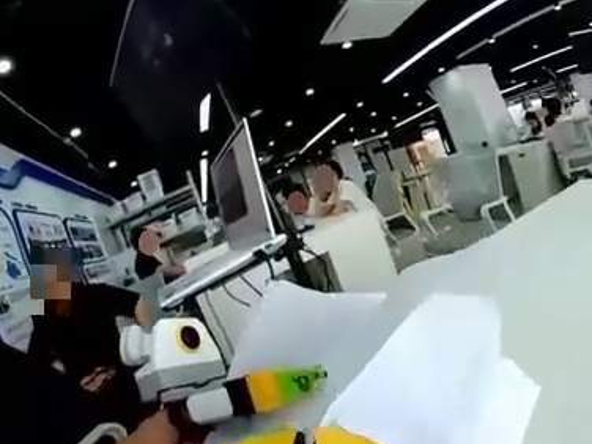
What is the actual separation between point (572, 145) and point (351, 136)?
149.07 inches

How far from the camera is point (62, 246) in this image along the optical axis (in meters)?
2.695

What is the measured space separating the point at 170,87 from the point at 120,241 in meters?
4.828

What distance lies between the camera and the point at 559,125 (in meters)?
2.439

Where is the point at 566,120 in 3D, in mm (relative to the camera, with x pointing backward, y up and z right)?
(-2356, 1161, 2610)

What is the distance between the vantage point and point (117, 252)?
14.716ft

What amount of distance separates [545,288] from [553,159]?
3.455 metres

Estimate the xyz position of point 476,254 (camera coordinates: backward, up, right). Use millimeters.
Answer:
(-540, -48, 329)

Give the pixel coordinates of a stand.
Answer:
(299, 263)

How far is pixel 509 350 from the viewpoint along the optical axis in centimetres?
24.9

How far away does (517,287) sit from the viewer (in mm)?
357

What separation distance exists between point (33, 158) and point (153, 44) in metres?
3.126

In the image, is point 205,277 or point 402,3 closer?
point 205,277

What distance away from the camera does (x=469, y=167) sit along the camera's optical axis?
2.202m

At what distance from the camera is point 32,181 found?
2468 millimetres

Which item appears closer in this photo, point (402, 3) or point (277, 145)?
point (402, 3)

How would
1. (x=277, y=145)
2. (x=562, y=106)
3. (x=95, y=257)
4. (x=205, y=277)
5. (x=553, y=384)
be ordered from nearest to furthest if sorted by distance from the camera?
(x=553, y=384) < (x=205, y=277) < (x=562, y=106) < (x=95, y=257) < (x=277, y=145)

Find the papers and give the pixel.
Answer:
[436, 378]

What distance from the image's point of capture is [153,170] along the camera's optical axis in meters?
4.748
